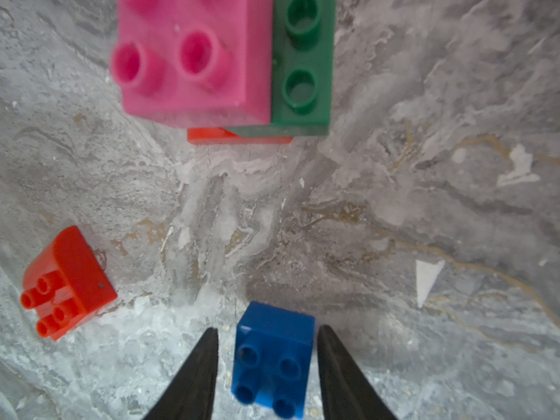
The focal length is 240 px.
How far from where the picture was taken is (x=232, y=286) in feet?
0.38

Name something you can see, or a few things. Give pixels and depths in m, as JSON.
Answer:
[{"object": "blue lego brick", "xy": [271, 360], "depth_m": 0.088}, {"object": "pink brick", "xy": [194, 61], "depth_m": 0.050}]

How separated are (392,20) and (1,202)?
0.24 metres

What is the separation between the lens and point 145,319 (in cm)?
12.9

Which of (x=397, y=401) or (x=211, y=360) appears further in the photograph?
(x=397, y=401)

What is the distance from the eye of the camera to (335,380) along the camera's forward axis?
0.07 metres

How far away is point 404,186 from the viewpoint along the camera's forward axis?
0.10m

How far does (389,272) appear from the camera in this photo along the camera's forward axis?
10.1cm

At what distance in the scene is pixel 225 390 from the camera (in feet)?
0.41

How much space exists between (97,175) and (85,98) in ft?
0.13

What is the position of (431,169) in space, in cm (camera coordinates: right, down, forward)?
(5.9, -1.5, 9.3)

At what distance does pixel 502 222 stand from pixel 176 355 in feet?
0.53

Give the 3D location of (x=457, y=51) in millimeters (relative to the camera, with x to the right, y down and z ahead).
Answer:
(64, -54, 87)

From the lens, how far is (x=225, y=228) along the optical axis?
114 millimetres

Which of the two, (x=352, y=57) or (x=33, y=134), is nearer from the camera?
(x=352, y=57)

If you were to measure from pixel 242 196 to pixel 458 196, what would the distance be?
0.09 m

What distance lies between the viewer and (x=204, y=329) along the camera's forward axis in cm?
12.2

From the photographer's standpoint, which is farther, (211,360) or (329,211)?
(329,211)
